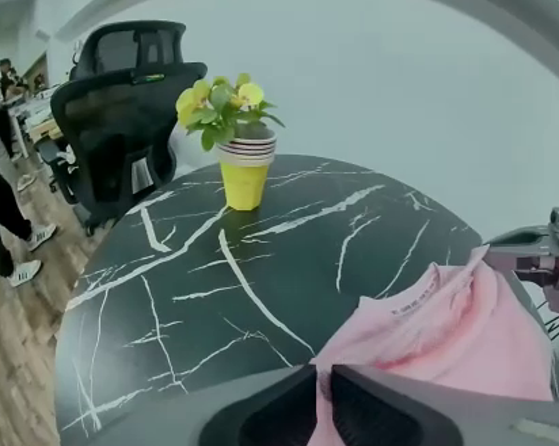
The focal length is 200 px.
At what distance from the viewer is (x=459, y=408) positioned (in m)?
0.03

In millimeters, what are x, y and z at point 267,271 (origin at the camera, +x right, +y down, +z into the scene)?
(-13, 53, 222)

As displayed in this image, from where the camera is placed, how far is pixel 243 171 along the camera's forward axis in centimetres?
25.6

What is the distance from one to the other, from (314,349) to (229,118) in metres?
0.25

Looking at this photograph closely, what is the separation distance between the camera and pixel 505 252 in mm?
170

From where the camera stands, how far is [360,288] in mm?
218

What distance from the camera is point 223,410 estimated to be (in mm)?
54

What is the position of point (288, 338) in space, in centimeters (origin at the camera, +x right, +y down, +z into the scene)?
(0.5, 10.2, 16.4)

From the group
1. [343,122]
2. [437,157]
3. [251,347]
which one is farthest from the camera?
[343,122]

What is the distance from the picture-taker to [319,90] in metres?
0.77

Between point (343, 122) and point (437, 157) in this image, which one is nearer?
point (437, 157)

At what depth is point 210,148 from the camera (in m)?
0.26

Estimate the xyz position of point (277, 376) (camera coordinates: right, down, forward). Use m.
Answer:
(-0.004, 0.072, 0.081)

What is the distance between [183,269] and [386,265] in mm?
254

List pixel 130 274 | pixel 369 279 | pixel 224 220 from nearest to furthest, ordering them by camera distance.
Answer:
pixel 130 274, pixel 369 279, pixel 224 220

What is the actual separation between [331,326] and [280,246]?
0.12m

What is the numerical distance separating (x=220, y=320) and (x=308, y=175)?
13.19 inches

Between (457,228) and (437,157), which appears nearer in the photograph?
(457,228)

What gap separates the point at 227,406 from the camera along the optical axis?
0.06m

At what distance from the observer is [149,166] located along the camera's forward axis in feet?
2.77

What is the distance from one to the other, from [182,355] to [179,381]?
2.1cm

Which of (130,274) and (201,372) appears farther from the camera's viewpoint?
(130,274)

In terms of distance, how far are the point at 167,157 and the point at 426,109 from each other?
3.625 ft
